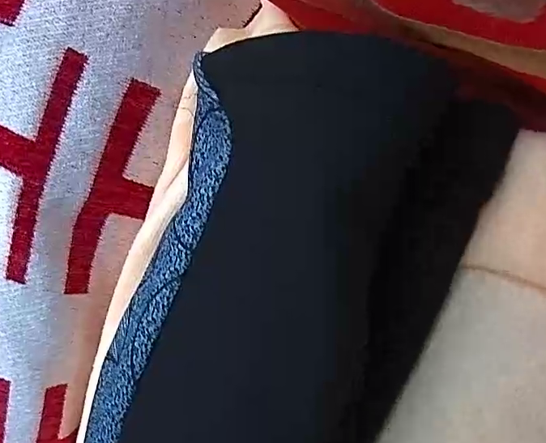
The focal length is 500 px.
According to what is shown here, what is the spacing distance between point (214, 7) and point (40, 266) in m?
0.160

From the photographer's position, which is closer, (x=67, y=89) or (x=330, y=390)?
(x=330, y=390)

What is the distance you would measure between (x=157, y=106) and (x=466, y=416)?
207 millimetres

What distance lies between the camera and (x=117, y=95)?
23.5 centimetres

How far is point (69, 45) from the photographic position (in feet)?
0.704

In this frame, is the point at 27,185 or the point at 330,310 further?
the point at 27,185

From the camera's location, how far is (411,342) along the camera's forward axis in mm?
117

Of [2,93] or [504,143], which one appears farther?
[2,93]

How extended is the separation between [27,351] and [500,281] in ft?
0.864

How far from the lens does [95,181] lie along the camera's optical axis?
0.249 meters

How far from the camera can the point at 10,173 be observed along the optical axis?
225mm

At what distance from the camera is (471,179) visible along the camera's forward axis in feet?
0.362

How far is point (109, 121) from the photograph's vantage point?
23.9 centimetres

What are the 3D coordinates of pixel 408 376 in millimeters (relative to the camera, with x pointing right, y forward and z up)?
(33, 115, -37)

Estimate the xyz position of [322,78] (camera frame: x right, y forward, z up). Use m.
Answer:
(0.012, 0.126, 0.038)

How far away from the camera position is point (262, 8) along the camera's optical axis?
237mm

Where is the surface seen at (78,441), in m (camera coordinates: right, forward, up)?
(-0.141, 0.308, -0.146)

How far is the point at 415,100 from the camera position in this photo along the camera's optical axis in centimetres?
11.3

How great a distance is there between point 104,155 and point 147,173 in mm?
26

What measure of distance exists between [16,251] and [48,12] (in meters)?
0.123

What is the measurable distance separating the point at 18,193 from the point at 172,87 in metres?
0.092
